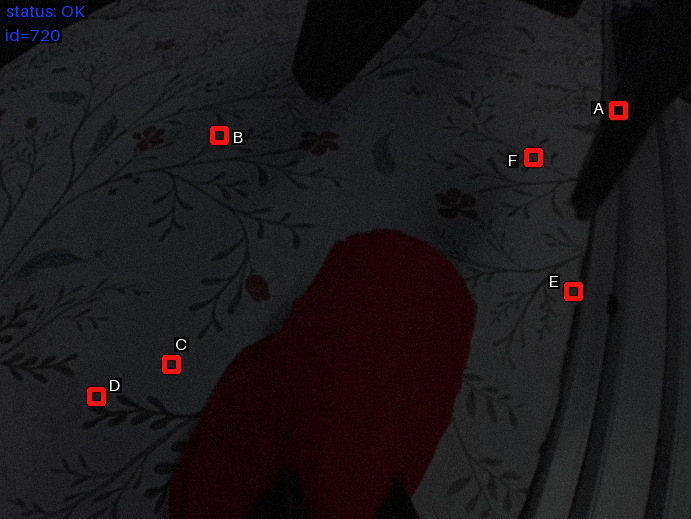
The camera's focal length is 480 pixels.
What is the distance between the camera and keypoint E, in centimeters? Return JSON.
{"answer_cm": 16.6}
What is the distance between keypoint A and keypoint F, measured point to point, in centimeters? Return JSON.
{"answer_cm": 14.1}
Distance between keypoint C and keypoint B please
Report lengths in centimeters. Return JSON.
{"answer_cm": 10.4}
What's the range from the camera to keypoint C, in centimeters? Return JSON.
{"answer_cm": 12.9}
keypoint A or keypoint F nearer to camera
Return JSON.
{"answer": "keypoint A"}
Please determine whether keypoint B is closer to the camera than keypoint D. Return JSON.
{"answer": false}
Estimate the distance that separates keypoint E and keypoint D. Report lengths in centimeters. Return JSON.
{"answer_cm": 16.6}
